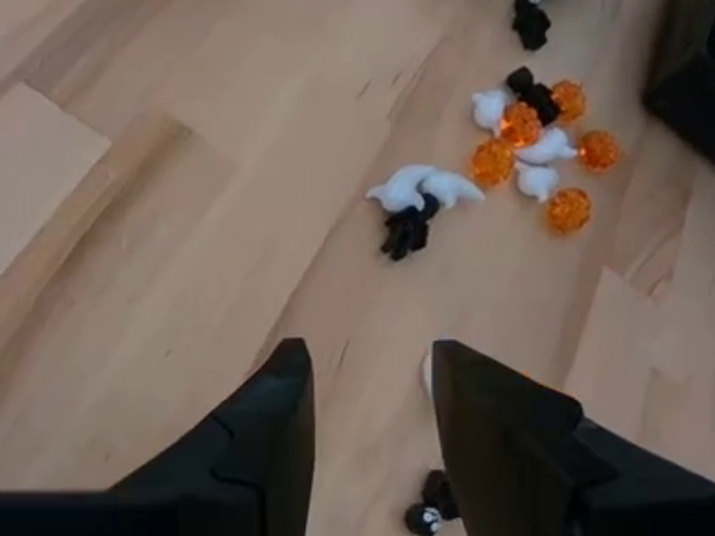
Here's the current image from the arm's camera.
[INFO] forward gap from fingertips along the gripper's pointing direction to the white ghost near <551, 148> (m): 0.224
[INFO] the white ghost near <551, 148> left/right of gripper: right
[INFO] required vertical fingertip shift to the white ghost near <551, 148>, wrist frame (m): up: 0.005
